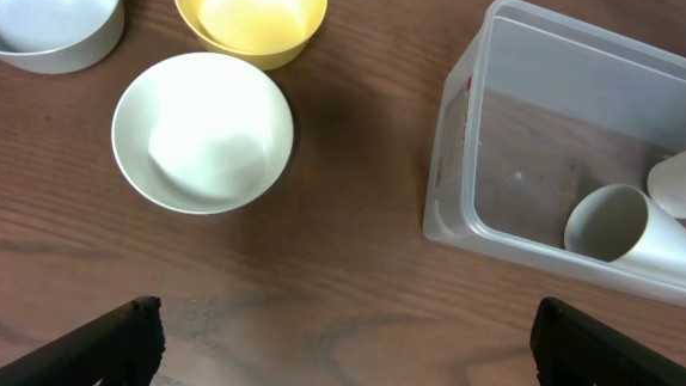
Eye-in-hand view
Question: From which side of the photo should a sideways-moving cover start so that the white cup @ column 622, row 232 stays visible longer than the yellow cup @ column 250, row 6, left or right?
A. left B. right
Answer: A. left

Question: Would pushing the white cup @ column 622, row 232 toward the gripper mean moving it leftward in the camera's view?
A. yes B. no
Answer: A. yes

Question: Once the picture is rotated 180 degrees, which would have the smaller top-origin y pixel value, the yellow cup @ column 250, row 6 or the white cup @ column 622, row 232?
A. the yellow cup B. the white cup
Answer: B. the white cup

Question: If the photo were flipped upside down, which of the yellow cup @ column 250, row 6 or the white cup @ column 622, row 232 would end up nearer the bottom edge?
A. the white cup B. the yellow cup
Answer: B. the yellow cup

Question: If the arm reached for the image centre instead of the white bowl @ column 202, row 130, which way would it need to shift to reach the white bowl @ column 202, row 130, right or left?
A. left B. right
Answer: A. left

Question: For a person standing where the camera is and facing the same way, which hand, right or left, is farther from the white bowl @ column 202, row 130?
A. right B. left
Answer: A. right

